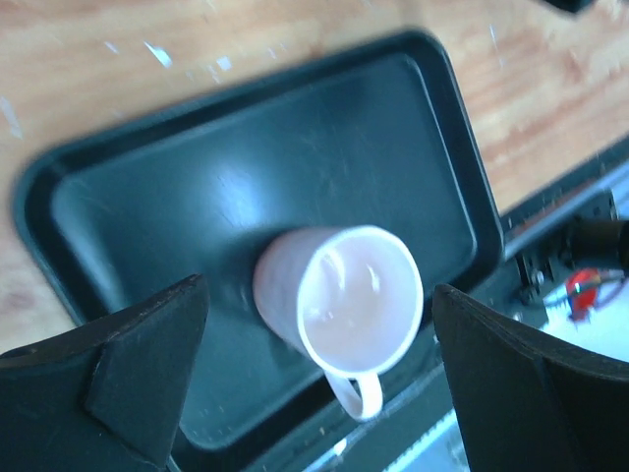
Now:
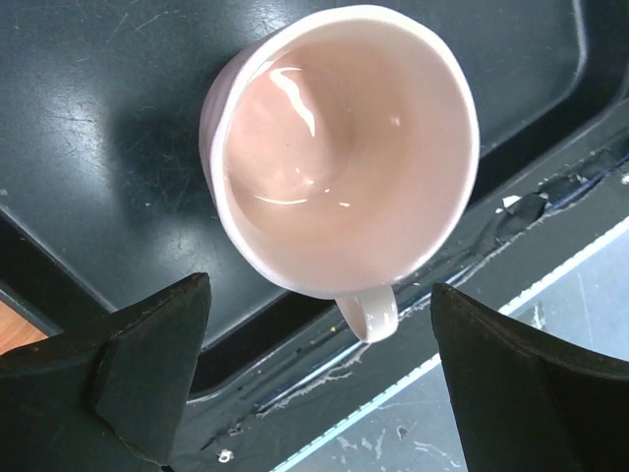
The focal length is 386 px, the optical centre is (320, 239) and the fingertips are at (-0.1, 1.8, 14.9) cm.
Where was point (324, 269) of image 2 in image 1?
[341, 361]
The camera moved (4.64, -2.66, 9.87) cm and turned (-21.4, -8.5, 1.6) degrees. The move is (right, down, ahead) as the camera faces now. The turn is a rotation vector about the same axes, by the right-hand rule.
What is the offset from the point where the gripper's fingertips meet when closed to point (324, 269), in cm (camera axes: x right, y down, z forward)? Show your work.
Match in image 1: (341, 361)
Lens distortion: small
Corrected for the turn = (341, 361) rotated by (21.4, 8.5, -1.6) degrees = (399, 212)
Shift in x = 399 − 324 = 75 px
Pixels from centre = 399 − 320 = 79 px
Depth = (focal length × move right − pixels from centre × move ahead) ÷ shift = (386 × 4.64 − 79 × 9.87) ÷ 75 = (1791.04 − 779.73) ÷ 75 = 1011.31 ÷ 75 = 13.5 cm
Right of the camera = (x − centre x) × depth ÷ focal length = (324 − 320) × 13.5 ÷ 386 = 0.1 cm
Down from the camera = (y − centre y) × depth ÷ focal length = (269 − 239) × 13.5 ÷ 386 = 1.0 cm
From the fingertips = (right, down, depth) − fingertips = (0.1, 1.0, 13.5) − (-0.1, 1.8, 14.9) = (0.2, -0.8, -1.4) cm
Between the fingers? maybe
